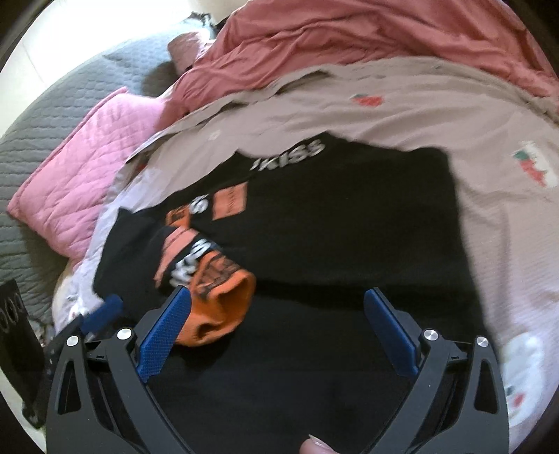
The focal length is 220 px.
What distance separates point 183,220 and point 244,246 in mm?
109

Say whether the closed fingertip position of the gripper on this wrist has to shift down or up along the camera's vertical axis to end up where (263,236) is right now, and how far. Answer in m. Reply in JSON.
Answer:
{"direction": "up", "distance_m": 0.030}

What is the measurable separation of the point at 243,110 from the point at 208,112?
0.312 ft

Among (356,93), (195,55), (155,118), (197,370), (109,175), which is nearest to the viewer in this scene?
(197,370)

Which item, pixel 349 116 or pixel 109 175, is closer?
pixel 349 116

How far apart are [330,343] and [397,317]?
0.220 ft

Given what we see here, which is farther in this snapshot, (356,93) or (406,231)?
(356,93)

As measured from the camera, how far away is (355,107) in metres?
0.280

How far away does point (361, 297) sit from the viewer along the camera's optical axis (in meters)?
0.140

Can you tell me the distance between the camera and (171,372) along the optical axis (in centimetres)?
14.1

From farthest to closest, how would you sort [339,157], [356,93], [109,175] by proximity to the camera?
[109,175] → [356,93] → [339,157]

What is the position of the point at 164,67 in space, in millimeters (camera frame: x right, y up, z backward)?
(-616, 884, -793)

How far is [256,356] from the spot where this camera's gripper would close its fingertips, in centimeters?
6.0

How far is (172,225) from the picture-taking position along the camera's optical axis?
24.7 cm

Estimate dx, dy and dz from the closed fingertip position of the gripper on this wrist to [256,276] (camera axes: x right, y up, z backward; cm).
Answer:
(-1.9, -0.2, -4.5)

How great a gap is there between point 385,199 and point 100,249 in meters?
0.538

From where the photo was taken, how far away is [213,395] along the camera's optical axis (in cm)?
12.0

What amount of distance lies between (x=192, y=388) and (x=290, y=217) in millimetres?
180

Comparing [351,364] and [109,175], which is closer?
[351,364]

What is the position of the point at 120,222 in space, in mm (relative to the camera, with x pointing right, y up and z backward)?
(-240, 11, -264)

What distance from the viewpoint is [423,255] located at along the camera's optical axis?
0.442 feet

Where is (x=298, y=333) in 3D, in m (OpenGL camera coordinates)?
(0.015, -0.075, -0.141)

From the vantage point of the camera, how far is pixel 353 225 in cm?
17.4

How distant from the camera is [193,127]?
1.537 feet

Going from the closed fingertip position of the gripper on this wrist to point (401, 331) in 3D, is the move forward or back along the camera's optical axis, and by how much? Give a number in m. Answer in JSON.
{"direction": "back", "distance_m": 0.059}

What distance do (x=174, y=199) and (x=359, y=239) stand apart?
0.275m

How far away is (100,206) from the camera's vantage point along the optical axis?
1.513ft
